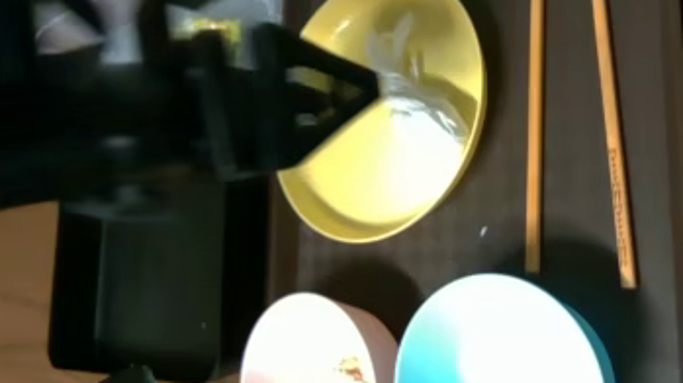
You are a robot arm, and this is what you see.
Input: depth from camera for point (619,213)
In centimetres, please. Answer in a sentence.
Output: Measured from the camera, point (619,213) is 31.1 cm away.
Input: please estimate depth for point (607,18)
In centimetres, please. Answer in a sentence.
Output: Relative to the camera, point (607,18) sits at a depth of 33.0 cm.
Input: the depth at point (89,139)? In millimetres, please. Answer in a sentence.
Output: The depth of point (89,139) is 278 mm.
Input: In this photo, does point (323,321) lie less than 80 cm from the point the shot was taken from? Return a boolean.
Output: True
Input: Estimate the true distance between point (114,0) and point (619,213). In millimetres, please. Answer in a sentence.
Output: Taking depth into account, point (114,0) and point (619,213) are 258 mm apart.
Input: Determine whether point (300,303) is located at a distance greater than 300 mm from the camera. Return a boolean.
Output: True
